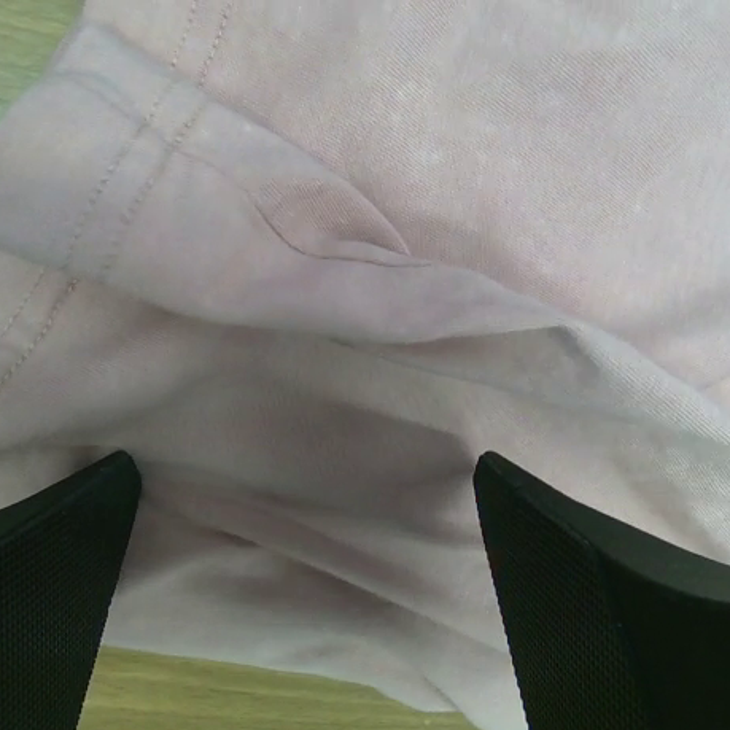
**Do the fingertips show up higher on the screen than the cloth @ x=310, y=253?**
no

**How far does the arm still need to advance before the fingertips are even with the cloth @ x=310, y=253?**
3.3 cm

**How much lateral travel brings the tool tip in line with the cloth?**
right 0.3 cm

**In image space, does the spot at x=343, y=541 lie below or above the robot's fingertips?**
below

